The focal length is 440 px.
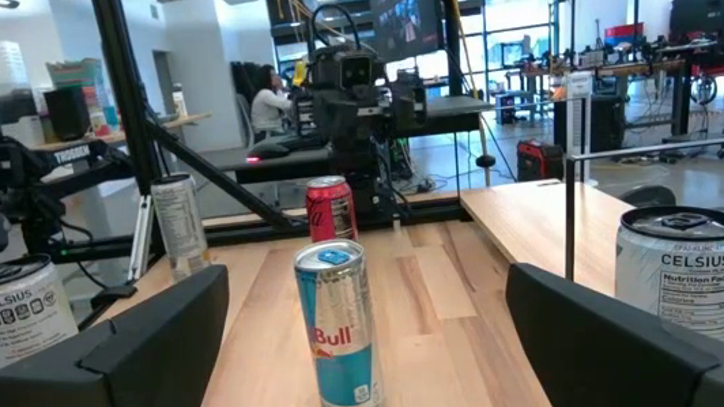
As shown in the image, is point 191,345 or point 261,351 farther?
point 261,351

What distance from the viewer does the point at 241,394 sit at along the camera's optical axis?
392 millimetres

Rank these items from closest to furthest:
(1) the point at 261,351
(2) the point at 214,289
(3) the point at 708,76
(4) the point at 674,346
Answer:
(4) the point at 674,346, (2) the point at 214,289, (1) the point at 261,351, (3) the point at 708,76

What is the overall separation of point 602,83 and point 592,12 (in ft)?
2.62

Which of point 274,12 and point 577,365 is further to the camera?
point 274,12

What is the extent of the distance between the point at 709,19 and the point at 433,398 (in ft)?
15.60

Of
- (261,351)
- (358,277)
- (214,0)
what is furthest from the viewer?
(214,0)

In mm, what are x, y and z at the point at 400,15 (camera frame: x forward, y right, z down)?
(1283, 109, -542)

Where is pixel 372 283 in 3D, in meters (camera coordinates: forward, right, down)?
(0.572, 0.012, 0.103)

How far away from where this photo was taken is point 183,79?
4892mm

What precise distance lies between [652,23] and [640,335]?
5.56 metres

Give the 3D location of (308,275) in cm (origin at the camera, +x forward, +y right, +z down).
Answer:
(30.9, -3.8, 5.1)

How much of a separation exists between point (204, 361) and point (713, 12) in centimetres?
497.3

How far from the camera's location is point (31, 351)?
0.30 metres

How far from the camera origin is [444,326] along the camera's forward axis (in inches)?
18.25

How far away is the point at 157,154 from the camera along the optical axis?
73.5 centimetres

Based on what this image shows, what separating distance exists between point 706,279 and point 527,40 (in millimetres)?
4926

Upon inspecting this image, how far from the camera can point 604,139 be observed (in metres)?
4.45

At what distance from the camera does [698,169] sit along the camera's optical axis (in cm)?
375.6

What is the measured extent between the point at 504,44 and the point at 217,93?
313.9 cm

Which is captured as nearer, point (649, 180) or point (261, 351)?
point (261, 351)

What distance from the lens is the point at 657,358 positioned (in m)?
0.07

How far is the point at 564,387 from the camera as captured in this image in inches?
3.47
